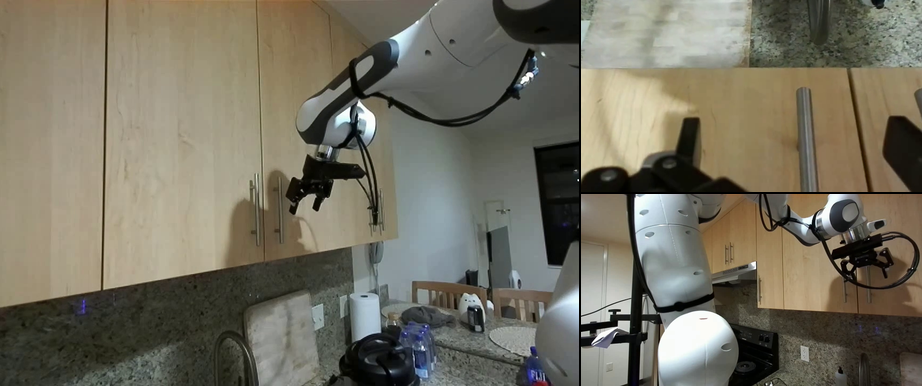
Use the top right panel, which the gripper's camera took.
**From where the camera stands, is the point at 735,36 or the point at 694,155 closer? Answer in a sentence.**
The closer one is the point at 694,155.

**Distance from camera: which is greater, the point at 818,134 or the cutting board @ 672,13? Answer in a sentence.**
The cutting board @ 672,13 is more distant.

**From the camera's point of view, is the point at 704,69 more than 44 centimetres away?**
no

